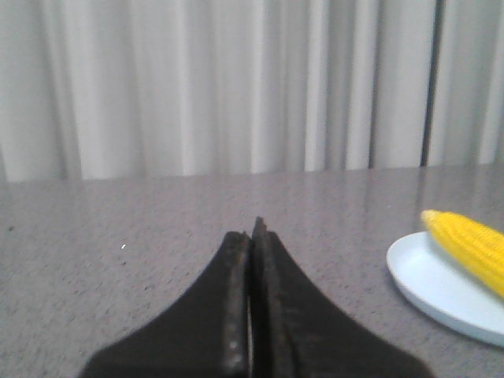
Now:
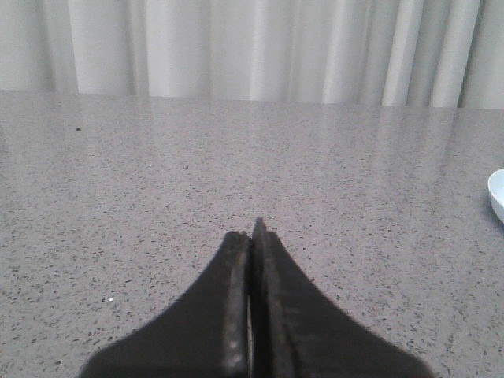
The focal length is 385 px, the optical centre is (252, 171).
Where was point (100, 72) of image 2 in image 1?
[30, 162]
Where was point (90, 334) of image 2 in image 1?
out of view
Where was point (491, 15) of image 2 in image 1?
[385, 88]
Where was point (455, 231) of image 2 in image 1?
[364, 306]
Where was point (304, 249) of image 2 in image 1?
hidden
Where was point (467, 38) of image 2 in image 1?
[368, 110]
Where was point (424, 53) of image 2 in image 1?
[334, 124]
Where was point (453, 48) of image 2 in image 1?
[358, 118]
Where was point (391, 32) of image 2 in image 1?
[305, 108]
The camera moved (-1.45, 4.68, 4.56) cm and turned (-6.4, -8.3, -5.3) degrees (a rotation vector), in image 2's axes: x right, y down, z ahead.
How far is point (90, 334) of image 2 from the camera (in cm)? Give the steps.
In image 1: out of view, so can't triangulate
Estimated depth ≈ 19.7 cm
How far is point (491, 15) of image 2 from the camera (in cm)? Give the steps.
In image 1: (385, 88)
Lens distortion: small
With the camera's turn undone = (385, 88) rotated by (6.4, 8.3, 5.3) degrees = (467, 51)
Shift in y = 51 − 15 = 36 px
Pixels from centre = 51 − 171 = -120 px
Depth = (focal length × move down − pixels from centre × move ahead) / shift = (385 × 4.68 − (-120) × 4.56) / 36 = (1801.8 − (-547.2)) / 36 = 2349 / 36 = 65.2 cm
